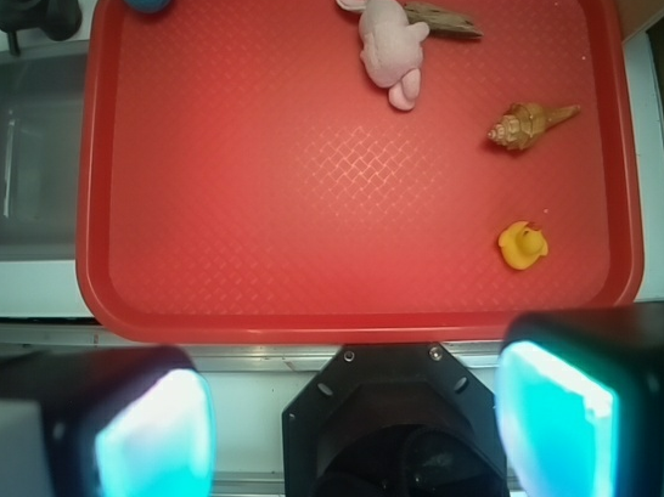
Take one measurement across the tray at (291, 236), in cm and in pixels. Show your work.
True size ≈ 41.4 cm
Edges: (82, 143), (632, 143)
Size in the image = 632 - 82 = 550 px
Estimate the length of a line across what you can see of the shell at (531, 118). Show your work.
True size ≈ 2.8 cm
Edges: (520, 103), (542, 134)
Size in the image = sqrt((542 - 520)^2 + (134 - 103)^2) = 38 px
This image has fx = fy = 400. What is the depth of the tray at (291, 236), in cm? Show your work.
Distance from the camera = focal length * true size / size in the image = 400 * 41.4 / 550 = 30.1 cm
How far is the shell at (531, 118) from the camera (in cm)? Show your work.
Distance from the camera = focal length * true size / size in the image = 400 * 2.8 / 38 = 29.5 cm
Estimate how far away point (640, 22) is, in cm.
27.4
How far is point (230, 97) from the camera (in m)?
0.307
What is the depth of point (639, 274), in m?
0.278
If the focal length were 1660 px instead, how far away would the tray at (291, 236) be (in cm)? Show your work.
Distance from the camera = focal length * true size / size in the image = 1660 * 41.4 / 550 = 125.0 cm
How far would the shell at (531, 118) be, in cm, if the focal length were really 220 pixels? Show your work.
Distance from the camera = focal length * true size / size in the image = 220 * 2.8 / 38 = 16.2 cm
